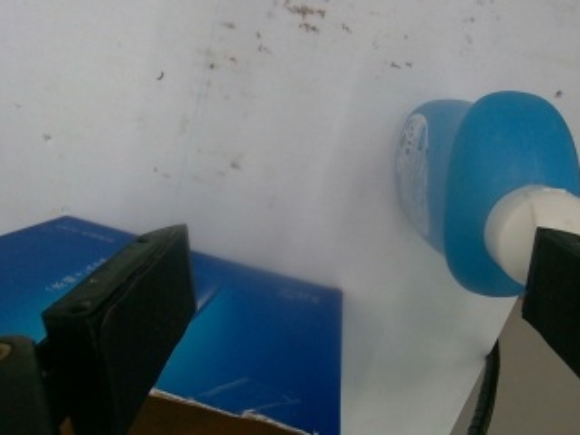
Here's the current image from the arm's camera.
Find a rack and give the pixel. I can't answer that: there isn't a rack in the photo.
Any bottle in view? yes
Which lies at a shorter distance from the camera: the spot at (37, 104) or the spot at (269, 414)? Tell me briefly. The spot at (269, 414) is nearer.
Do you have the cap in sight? yes
